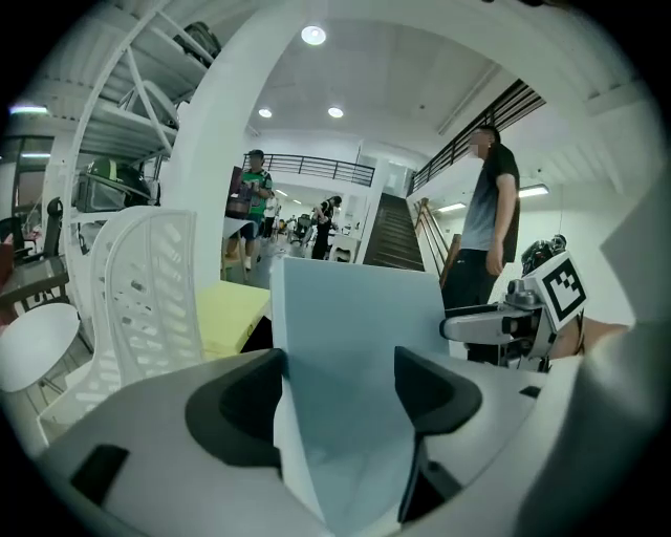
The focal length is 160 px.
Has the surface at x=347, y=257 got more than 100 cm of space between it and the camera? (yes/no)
yes
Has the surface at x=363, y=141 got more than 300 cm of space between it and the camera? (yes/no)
yes
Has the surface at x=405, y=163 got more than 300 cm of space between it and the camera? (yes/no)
yes
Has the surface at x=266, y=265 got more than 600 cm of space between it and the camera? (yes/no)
no
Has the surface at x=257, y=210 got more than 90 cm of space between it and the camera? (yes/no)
yes
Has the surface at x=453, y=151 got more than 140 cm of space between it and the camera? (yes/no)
yes
